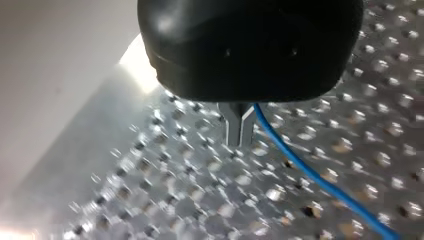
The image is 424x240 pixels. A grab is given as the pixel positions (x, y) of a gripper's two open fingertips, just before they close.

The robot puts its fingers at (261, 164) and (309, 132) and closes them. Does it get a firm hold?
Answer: No

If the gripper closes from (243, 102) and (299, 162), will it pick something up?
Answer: Yes

